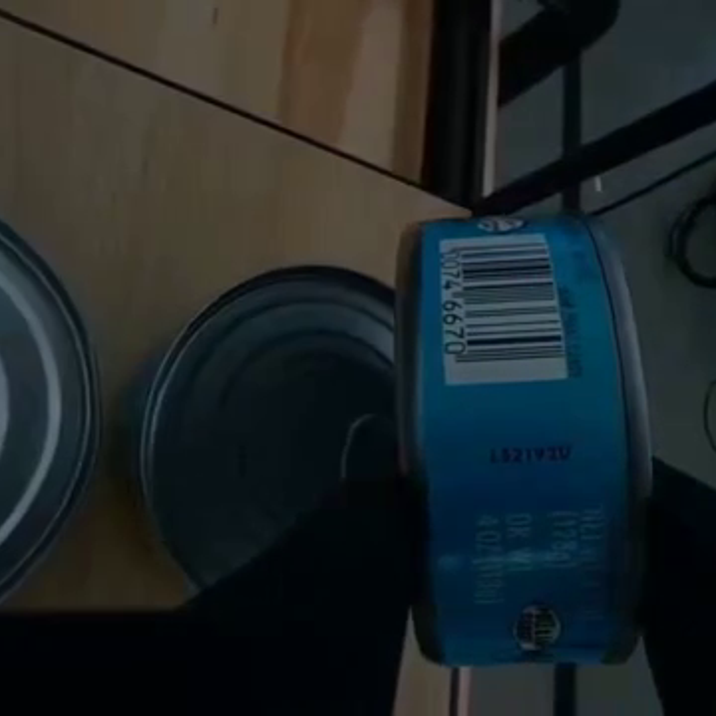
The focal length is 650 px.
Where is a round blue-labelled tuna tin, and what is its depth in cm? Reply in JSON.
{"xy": [524, 416], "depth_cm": 8.6}
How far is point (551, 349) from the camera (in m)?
0.089
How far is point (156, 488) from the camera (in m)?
0.135
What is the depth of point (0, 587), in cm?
11.3
